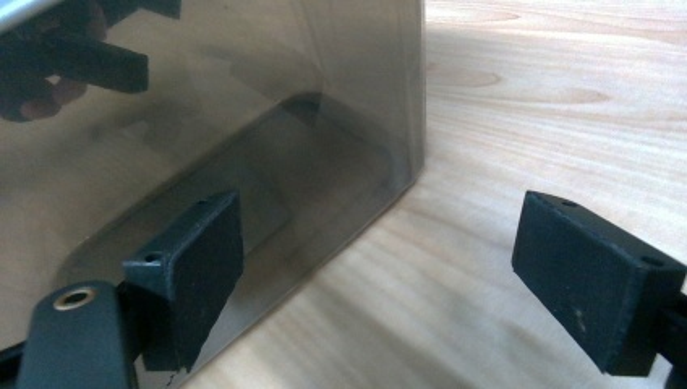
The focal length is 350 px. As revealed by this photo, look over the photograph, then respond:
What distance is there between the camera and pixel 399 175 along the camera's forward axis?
15.3 cm

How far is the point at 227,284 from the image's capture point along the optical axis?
0.285ft

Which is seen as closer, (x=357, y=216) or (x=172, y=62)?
(x=172, y=62)

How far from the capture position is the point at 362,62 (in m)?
0.097

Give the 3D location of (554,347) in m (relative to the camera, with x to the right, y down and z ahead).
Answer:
(0.067, 0.048, 0.110)

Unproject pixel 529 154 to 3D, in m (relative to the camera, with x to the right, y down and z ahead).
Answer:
(0.084, -0.018, 0.157)

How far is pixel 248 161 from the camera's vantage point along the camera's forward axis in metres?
0.092

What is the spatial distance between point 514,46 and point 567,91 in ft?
0.167

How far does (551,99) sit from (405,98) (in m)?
0.099

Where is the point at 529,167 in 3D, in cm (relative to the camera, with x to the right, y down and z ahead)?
(8.2, -1.2, 15.3)

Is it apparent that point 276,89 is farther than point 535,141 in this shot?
No

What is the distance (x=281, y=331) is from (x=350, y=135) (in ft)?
0.268

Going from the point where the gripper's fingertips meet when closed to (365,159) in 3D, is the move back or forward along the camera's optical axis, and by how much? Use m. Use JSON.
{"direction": "forward", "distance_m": 0.023}

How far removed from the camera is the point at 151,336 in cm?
6.4

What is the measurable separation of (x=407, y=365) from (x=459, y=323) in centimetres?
2.3

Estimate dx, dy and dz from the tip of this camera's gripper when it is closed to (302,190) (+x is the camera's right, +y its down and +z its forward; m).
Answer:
(-0.023, -0.010, 0.012)

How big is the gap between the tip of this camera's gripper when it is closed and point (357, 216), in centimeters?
3.6

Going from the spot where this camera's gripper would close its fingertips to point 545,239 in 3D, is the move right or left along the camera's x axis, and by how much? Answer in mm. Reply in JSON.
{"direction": "right", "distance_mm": 40}

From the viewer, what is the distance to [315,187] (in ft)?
0.417

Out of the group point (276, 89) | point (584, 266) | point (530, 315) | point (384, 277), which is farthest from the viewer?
point (384, 277)

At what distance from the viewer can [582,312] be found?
7.3 cm

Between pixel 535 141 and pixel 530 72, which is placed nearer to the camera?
pixel 535 141

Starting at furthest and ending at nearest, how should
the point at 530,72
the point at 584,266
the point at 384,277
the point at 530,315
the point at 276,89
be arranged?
the point at 530,72, the point at 384,277, the point at 530,315, the point at 276,89, the point at 584,266

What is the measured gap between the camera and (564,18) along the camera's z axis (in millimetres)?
209

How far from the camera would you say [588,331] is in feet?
0.235

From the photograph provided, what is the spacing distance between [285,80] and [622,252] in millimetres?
80

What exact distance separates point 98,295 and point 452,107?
0.582ft
